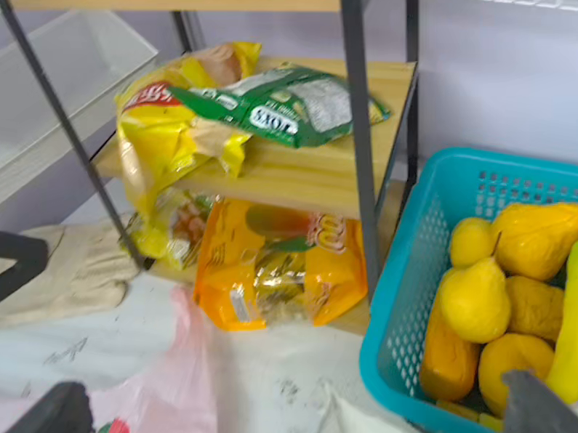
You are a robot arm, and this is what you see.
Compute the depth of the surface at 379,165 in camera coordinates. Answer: 16.3 inches
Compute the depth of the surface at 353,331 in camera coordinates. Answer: 20.6 inches
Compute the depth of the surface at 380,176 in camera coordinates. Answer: 16.0 inches
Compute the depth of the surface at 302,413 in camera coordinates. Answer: 19.1 inches
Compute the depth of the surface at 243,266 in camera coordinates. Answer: 19.6 inches
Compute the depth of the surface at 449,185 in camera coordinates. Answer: 20.4 inches
